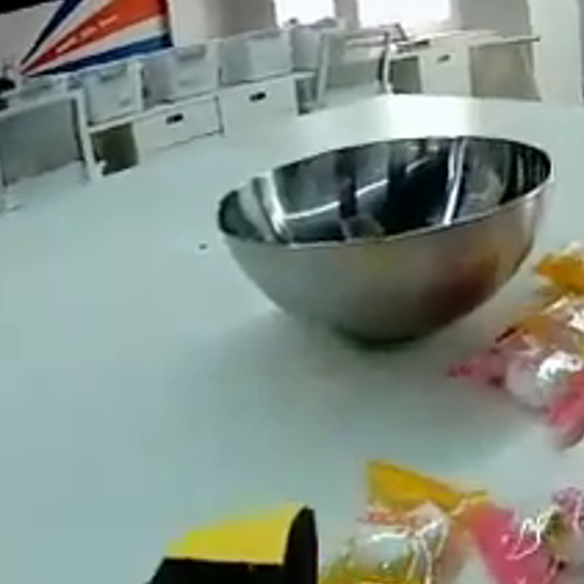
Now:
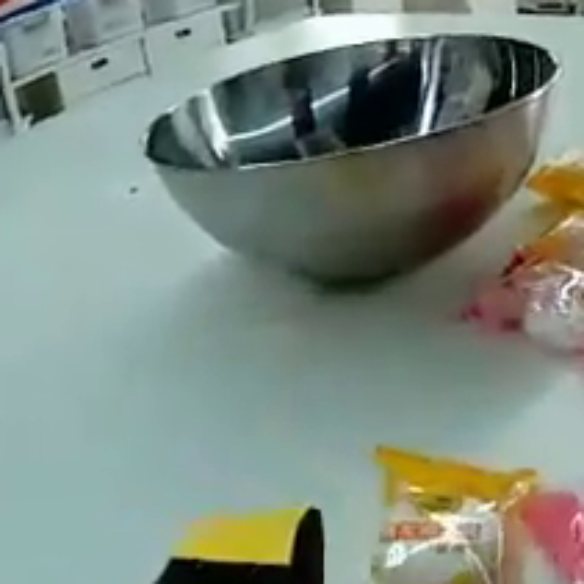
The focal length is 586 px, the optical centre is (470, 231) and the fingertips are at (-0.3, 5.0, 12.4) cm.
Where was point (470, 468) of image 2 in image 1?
[437, 484]
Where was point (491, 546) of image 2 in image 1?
[435, 538]
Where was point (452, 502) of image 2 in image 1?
[416, 503]
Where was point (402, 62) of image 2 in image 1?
[432, 160]
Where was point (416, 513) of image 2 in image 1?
[387, 507]
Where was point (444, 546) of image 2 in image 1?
[400, 533]
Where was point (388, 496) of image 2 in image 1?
[369, 498]
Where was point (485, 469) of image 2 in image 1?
[449, 486]
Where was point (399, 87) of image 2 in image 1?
[429, 182]
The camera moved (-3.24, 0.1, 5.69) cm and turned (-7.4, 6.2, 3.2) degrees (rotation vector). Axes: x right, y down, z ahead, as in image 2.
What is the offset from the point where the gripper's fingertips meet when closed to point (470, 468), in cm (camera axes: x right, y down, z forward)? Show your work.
Same point in image 1: (437, 484)
Lens distortion: significant, but it mostly cancels in the depth
Without the rotation = (437, 484) rotated by (7.4, -6.2, -3.2) degrees = (387, 404)
Parallax in x = 387 - 470 = -83 px
Pixels from centre = 387 - 470 = -83 px
Depth = (focal length * move right - pixels from centre * move ahead) / parallax = (586 * (-3.24) - (-83) * 5.69) / (-83) = (-1898.64 - (-472.27)) / (-83) = -1426.37 / (-83) = 17.2 cm
Right of the camera: about 0.0 cm
Down from the camera: about 7.4 cm
From the fingertips = (right, down, depth) - fingertips = (0.0, 7.4, 17.2) - (-0.3, 5.0, 12.4) = (0.3, 2.4, 4.8) cm
Between the fingers? no
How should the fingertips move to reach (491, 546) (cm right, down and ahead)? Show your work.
Same point in image 1: (435, 538)
Lens distortion: significant, but it mostly cancels in the depth
Without the rotation = (435, 538) rotated by (7.4, -6.2, -3.2) degrees = (389, 453)
Parallax in x = 389 - 491 = -102 px
Pixels from centre = 389 - 470 = -81 px
Depth = (focal length * move right - pixels from centre * move ahead) / parallax = (586 * (-3.24) - (-81) * 5.69) / (-102) = (-1898.64 - (-460.89)) / (-102) = -1437.75 / (-102) = 14.1 cm
Right of the camera: about 0.6 cm
Down from the camera: about 8.5 cm
From the fingertips = (right, down, depth) - fingertips = (0.6, 8.5, 14.1) - (-0.3, 5.0, 12.4) = (0.9, 3.5, 1.7) cm
Between the fingers? no
